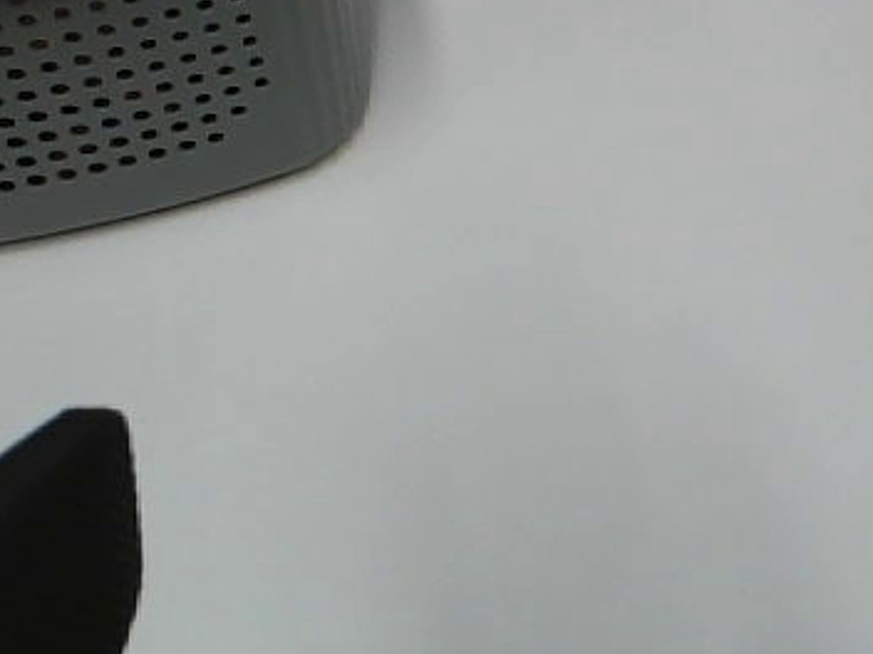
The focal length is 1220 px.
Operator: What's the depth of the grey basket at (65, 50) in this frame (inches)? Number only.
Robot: 14.7
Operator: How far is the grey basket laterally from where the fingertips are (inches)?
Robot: left 5.4
